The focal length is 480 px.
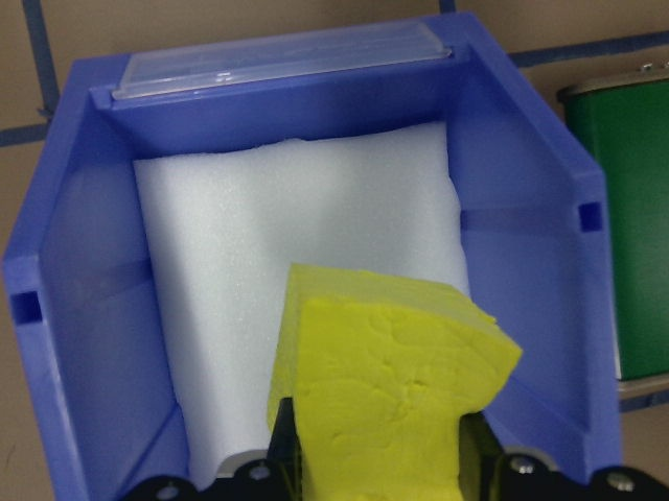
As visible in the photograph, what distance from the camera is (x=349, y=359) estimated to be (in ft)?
0.47

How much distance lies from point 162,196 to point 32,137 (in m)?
0.10

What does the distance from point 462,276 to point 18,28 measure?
0.31 metres

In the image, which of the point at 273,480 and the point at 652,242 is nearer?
the point at 273,480

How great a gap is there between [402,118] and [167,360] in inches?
7.84

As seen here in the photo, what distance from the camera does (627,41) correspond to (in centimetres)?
33.5

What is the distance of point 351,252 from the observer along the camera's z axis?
0.952 ft

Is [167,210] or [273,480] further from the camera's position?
[167,210]

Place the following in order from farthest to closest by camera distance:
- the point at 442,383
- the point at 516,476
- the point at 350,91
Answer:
the point at 350,91 → the point at 442,383 → the point at 516,476

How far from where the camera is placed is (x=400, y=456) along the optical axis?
145mm

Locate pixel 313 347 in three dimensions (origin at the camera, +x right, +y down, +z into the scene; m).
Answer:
(-0.007, 0.028, 0.140)

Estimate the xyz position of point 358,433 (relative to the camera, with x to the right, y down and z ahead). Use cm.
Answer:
(0.6, 5.4, 14.4)

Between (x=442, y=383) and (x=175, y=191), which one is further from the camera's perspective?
(x=175, y=191)

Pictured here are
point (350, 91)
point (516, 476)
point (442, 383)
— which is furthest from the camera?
point (350, 91)

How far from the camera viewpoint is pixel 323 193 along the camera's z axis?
0.946 feet

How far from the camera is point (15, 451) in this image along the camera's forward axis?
1.026 feet

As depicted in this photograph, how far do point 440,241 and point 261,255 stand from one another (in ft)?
0.35

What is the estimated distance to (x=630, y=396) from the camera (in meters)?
0.35

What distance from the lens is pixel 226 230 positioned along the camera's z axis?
28.4cm

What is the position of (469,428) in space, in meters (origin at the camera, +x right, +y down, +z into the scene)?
(0.035, 0.048, 0.130)

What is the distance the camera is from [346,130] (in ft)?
0.94

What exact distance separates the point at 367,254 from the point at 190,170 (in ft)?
0.38

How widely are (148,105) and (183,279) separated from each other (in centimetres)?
9.8
